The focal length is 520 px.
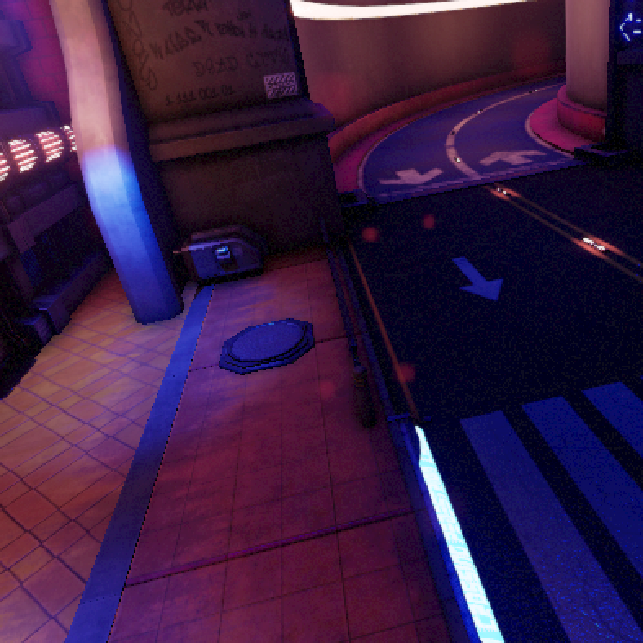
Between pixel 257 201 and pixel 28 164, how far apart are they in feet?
19.3

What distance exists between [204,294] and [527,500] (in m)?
10.7

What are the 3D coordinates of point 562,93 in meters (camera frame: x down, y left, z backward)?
(-14.17, -14.99, -30.12)

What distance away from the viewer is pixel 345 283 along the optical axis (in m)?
13.9

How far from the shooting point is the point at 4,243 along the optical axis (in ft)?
43.5

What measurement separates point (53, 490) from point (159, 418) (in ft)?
6.20

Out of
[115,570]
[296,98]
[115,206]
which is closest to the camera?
[115,570]

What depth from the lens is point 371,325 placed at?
11.9m

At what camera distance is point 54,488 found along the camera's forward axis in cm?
898

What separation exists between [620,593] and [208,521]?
5.21 m

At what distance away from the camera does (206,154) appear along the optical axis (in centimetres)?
1547

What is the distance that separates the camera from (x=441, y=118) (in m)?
39.2

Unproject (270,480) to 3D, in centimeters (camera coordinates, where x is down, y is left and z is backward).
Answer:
(232, 70, -799)

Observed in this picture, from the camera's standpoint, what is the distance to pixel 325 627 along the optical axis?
5.82 m

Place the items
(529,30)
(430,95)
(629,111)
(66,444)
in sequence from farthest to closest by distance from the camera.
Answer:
(529,30) → (430,95) → (629,111) → (66,444)

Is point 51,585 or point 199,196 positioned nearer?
point 51,585

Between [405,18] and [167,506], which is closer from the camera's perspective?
[167,506]

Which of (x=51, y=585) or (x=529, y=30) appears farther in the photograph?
(x=529, y=30)

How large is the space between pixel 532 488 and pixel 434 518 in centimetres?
145

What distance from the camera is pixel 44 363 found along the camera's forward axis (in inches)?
521

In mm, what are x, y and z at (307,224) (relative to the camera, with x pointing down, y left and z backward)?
(-3140, 361, -16735)

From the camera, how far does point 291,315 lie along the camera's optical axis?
42.0ft

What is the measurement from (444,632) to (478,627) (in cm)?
36
